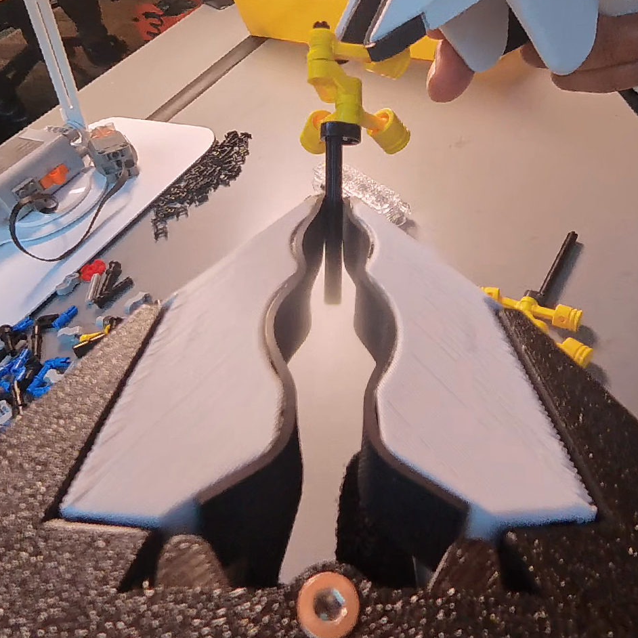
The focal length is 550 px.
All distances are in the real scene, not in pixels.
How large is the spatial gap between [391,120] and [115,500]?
0.119m

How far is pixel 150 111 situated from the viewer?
48.9 centimetres

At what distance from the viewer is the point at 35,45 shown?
2.424 meters

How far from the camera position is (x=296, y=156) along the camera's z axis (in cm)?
37.2

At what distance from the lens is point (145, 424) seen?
0.256 ft

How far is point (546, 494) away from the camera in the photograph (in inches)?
2.69

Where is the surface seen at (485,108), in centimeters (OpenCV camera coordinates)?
(11.3, -14.4, 34.6)

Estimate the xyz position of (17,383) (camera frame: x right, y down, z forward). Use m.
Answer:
(-0.153, 0.030, 0.292)

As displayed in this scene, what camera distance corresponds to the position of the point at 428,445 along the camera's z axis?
0.243 ft

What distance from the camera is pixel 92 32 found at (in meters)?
2.038

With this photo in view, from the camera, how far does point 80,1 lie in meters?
1.905

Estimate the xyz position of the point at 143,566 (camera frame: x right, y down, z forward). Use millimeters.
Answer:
(-19, 26, 64)

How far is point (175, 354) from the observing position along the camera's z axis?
0.089 meters
